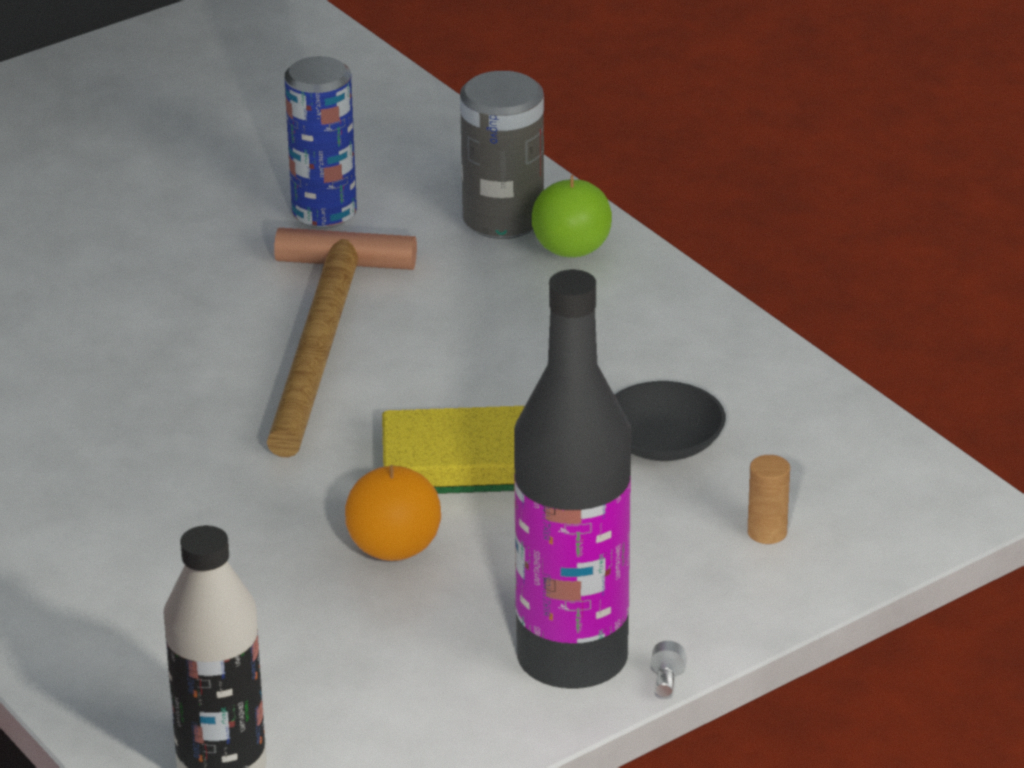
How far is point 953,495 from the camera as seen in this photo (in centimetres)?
243.0

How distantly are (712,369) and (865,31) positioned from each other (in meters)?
2.132

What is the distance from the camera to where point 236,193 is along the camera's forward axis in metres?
2.775

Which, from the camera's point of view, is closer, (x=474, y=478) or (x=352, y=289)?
(x=474, y=478)

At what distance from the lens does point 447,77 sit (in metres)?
4.524

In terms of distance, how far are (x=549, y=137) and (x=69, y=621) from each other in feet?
7.075

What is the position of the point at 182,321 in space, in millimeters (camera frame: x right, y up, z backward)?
(-256, 49, -2622)

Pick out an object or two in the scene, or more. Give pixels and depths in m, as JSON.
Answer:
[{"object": "can", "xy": [321, 141], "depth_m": 2.678}, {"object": "hammer", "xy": [325, 313], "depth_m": 2.585}]

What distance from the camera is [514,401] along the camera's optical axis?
8.302 feet

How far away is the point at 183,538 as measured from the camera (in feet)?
6.883

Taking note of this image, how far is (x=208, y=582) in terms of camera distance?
2.098 meters

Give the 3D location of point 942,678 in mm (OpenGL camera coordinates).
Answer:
(446, -305, -3500)

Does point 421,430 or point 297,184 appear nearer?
point 421,430

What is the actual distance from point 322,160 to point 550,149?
1698 mm

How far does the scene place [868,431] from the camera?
249.5cm

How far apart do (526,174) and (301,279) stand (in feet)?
0.646

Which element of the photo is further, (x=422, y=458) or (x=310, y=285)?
(x=310, y=285)

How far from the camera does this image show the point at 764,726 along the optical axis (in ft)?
11.291
